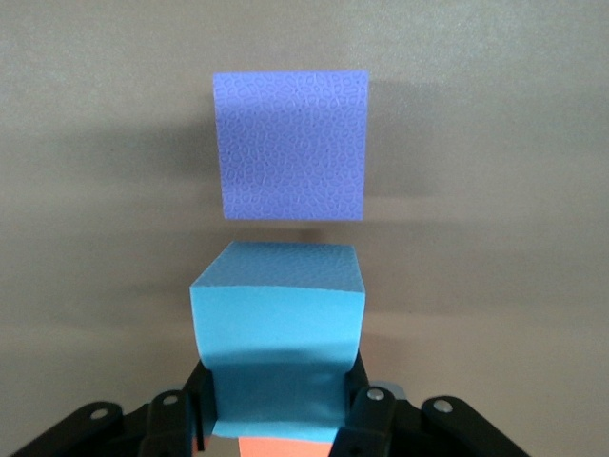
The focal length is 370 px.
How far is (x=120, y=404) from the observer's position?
28.3 centimetres

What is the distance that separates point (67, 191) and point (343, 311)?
194 millimetres

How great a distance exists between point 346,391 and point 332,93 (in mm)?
107

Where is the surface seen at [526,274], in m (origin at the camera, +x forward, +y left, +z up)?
(0.224, -0.135, -0.027)

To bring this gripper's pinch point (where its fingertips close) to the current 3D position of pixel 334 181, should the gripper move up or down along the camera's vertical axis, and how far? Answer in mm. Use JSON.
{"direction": "up", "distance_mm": 79}

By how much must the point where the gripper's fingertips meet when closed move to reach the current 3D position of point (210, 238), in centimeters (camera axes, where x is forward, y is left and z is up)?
(6.4, 4.9, 5.4)

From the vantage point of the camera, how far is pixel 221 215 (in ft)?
0.730

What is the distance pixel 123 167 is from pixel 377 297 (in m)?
0.174

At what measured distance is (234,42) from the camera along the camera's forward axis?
18.9 centimetres

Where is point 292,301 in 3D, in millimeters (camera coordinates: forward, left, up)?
(126, 5, -24)

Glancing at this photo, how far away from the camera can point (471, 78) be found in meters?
0.188

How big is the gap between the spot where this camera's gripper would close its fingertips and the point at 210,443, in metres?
0.182

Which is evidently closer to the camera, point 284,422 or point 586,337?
point 284,422

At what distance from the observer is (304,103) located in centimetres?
13.7

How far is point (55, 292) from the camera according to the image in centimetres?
25.0

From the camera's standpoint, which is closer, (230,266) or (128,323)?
(230,266)

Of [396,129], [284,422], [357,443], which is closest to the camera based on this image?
[357,443]

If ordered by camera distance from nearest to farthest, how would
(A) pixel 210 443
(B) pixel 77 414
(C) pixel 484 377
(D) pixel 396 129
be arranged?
(B) pixel 77 414, (D) pixel 396 129, (C) pixel 484 377, (A) pixel 210 443

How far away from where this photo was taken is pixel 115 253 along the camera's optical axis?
0.236m

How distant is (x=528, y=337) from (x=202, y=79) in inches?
10.07

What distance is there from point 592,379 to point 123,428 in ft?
0.945

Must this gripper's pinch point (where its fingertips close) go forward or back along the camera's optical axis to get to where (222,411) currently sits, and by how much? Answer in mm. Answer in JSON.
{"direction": "back", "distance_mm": 26}

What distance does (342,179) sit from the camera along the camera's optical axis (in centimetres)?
14.6

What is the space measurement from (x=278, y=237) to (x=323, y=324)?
105mm

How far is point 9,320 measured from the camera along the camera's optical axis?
0.260 meters

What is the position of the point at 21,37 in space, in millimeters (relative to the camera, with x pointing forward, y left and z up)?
(194, 152, 102)

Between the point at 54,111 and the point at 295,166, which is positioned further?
the point at 54,111
